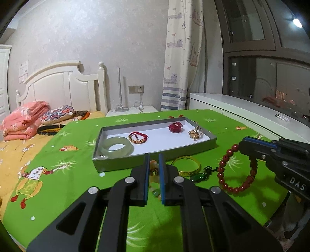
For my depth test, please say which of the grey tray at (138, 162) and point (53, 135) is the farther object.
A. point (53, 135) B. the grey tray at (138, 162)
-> A
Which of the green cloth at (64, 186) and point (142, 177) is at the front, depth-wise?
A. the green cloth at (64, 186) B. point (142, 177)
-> B
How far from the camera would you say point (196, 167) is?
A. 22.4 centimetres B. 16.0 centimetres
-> A
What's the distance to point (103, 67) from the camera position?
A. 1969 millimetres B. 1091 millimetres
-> B
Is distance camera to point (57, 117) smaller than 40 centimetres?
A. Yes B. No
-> B
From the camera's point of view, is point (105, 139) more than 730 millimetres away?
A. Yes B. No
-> B
